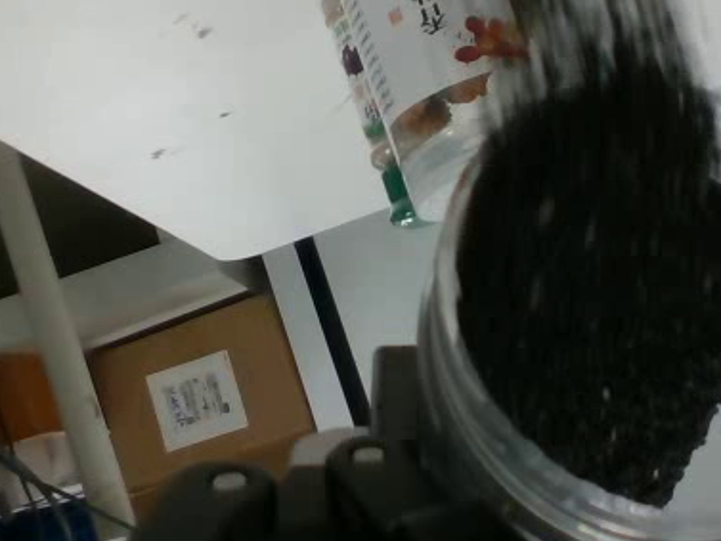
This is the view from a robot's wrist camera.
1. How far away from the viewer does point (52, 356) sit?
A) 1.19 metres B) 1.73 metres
A) 1.19 metres
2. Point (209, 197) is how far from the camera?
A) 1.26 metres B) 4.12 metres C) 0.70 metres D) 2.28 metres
C) 0.70 metres
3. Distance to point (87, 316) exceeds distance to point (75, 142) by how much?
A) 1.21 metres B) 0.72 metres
B) 0.72 metres
